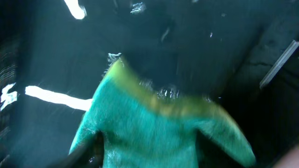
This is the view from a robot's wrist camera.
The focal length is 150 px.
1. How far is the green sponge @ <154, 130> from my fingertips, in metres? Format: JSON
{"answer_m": 0.006}
